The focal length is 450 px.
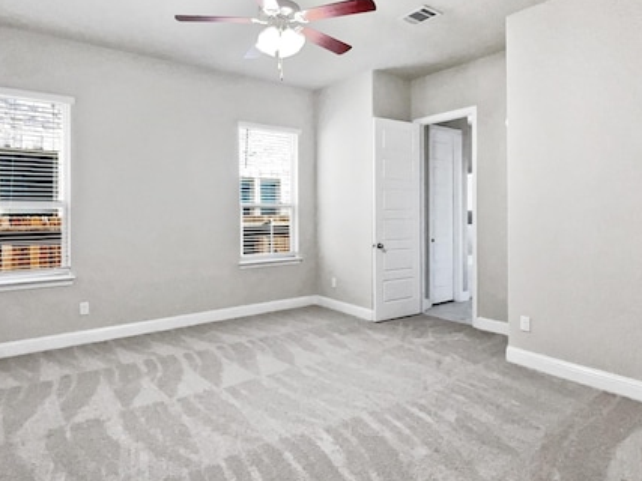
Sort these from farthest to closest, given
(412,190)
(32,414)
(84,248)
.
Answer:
1. (412,190)
2. (84,248)
3. (32,414)

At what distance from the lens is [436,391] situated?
10.8 feet

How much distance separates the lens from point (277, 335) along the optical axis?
4708mm

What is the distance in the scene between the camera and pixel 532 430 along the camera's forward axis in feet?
8.88

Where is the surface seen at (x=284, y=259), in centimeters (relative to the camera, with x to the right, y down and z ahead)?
(-48, 23, 589)

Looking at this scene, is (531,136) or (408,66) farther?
(408,66)

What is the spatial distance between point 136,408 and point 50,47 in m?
3.42

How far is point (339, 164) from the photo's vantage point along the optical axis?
578cm

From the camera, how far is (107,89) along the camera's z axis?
450 cm

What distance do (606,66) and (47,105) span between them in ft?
15.7

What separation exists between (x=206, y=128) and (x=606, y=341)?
4.38 metres

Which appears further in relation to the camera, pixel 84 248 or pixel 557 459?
pixel 84 248

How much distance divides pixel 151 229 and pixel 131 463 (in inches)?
115

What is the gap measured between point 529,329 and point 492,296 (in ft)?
4.02

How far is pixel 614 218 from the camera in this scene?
320 centimetres

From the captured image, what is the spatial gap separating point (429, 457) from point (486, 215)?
10.4ft

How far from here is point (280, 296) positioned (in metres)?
5.89

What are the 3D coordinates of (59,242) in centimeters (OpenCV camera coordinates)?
(-256, 1, 438)

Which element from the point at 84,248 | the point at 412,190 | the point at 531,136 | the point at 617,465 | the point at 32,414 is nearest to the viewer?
the point at 617,465

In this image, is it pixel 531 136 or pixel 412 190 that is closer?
pixel 531 136

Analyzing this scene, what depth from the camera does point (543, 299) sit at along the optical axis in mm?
3653

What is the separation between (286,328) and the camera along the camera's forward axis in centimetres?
500

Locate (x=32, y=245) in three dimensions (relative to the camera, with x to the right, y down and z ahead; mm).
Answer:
(-2731, 40, 4238)
